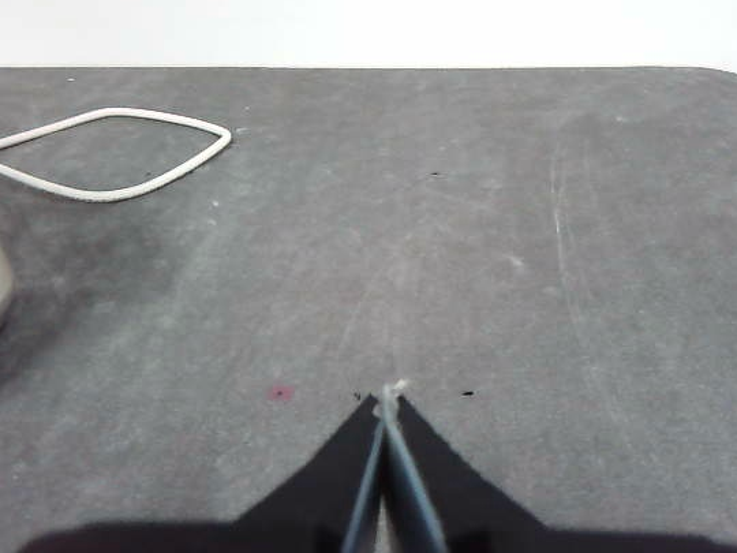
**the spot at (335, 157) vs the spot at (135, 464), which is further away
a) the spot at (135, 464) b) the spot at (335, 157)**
b) the spot at (335, 157)

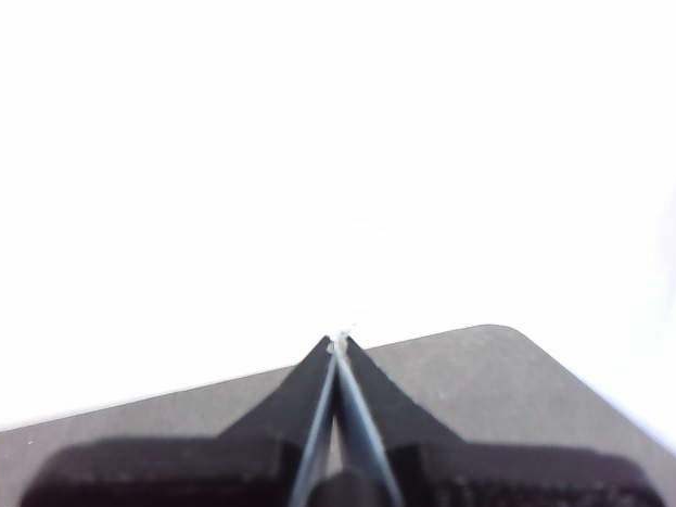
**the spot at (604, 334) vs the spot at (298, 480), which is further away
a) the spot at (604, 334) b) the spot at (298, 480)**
a) the spot at (604, 334)

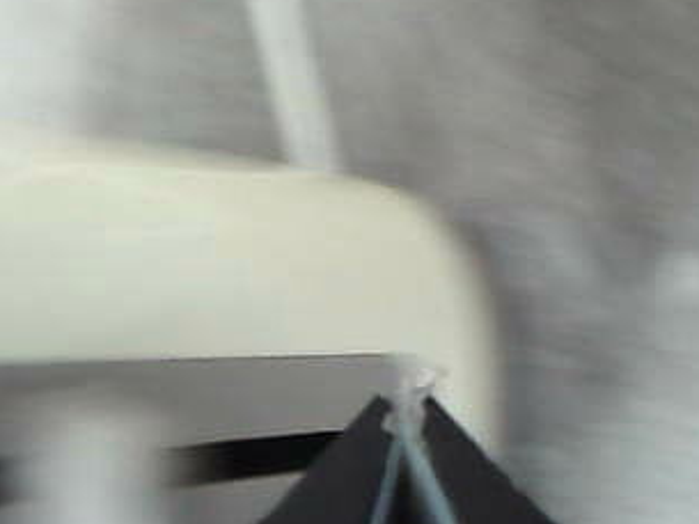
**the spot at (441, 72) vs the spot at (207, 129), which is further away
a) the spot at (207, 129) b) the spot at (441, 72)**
a) the spot at (207, 129)

